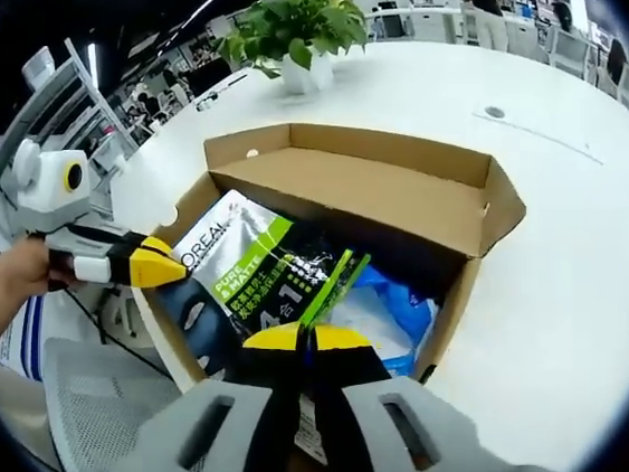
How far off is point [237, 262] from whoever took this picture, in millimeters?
162 mm.
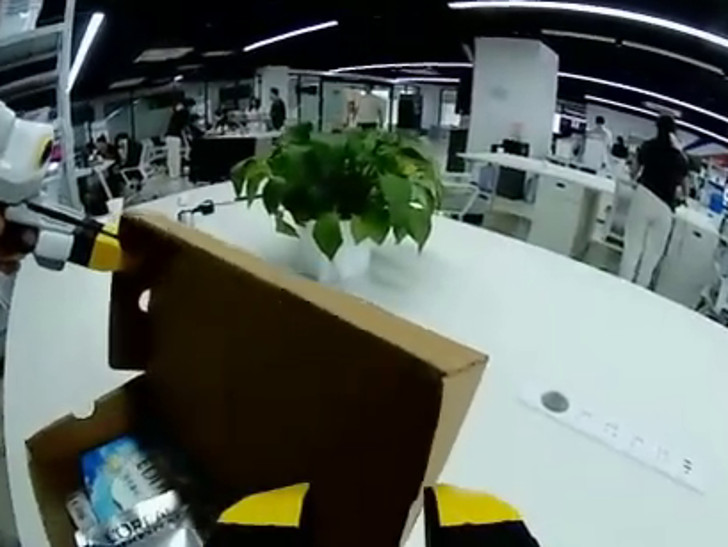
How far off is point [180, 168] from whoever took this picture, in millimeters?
4682 mm.
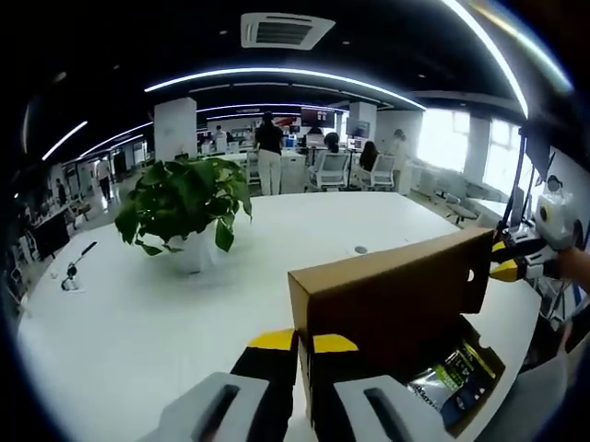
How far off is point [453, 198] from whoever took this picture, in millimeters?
2186 mm.
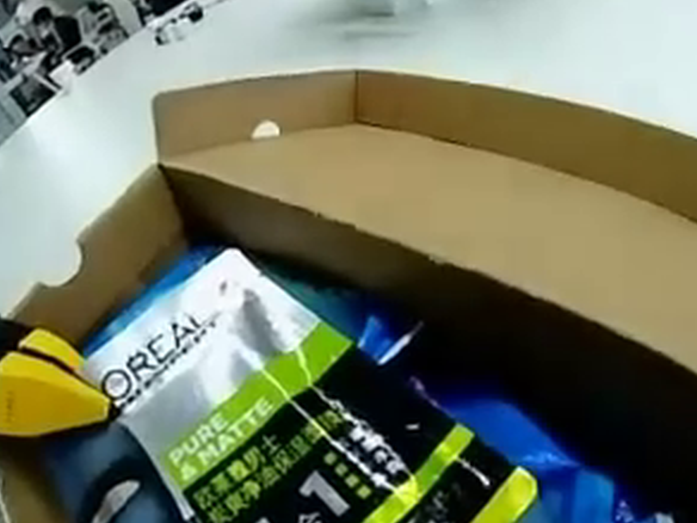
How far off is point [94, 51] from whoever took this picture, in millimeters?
4457 mm.
